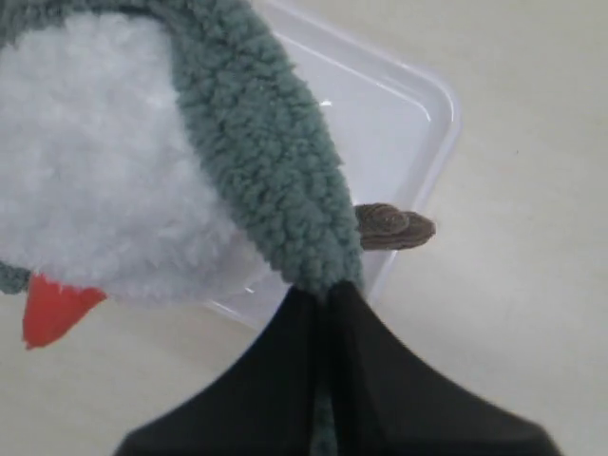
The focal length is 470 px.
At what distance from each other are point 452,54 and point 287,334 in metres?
0.270

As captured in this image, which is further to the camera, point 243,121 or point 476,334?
point 476,334

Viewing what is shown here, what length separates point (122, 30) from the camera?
0.409 feet

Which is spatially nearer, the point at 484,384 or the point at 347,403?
the point at 347,403

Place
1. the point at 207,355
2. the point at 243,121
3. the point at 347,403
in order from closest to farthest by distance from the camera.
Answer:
the point at 347,403
the point at 243,121
the point at 207,355

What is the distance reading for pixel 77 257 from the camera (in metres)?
0.134

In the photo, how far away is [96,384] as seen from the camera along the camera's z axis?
0.990ft

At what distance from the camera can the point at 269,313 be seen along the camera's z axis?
0.996ft

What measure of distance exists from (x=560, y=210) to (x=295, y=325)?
0.892 feet

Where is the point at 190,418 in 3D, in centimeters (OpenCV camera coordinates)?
(-1.4, 2.7, 6.0)

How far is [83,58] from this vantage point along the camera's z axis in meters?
0.125

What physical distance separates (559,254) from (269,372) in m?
0.287

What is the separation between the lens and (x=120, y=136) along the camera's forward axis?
0.127 m

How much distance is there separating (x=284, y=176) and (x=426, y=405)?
0.229ft

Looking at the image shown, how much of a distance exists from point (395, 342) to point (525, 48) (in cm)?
28.6

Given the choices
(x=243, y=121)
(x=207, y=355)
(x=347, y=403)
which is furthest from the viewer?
(x=207, y=355)

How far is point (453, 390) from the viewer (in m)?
0.068

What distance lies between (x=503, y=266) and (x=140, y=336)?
0.239m

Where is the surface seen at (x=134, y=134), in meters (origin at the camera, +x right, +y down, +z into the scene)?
(-0.046, -0.020, 0.127)

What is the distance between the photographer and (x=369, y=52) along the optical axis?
1.001 feet

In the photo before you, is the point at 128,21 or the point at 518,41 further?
the point at 518,41

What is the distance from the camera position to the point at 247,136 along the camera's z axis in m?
0.120

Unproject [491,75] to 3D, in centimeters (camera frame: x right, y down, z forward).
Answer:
(12.2, -8.7, 30.7)
